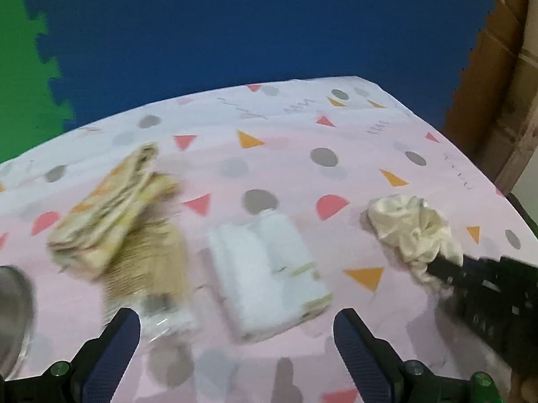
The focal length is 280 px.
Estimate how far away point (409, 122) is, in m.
0.364
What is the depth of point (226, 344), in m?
0.170
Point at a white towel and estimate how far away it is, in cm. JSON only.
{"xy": [274, 288], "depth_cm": 17.8}
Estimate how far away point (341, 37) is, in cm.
37.8
